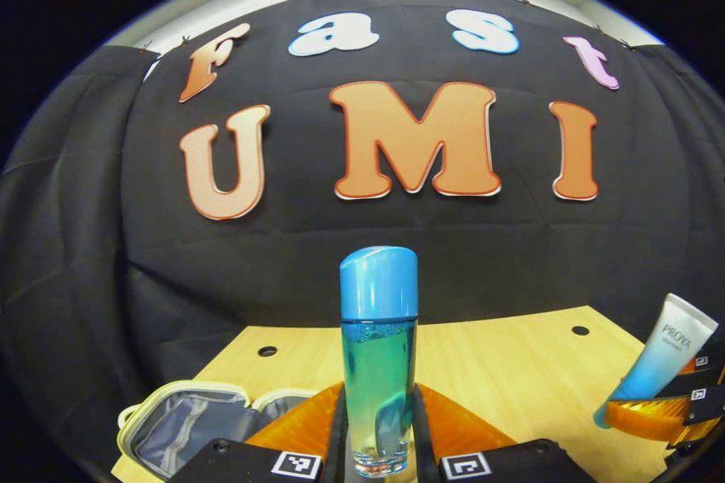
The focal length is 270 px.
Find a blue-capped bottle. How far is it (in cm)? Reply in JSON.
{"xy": [377, 270], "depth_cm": 11.2}
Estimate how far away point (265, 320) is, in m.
0.754
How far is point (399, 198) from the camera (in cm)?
59.8
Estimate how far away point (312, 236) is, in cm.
63.2
